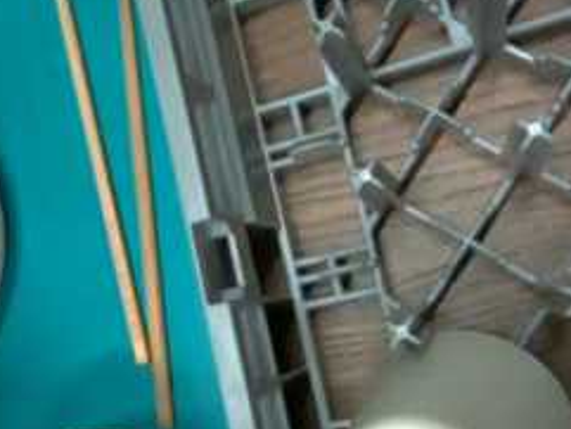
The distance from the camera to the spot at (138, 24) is 38.7 cm.
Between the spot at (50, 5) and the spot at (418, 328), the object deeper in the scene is the spot at (50, 5).
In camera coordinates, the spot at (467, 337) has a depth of 31.4 cm.
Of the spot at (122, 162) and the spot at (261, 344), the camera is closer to the spot at (261, 344).
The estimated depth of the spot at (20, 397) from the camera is 38.6 cm.
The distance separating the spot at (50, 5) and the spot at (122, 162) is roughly 9.6 cm.
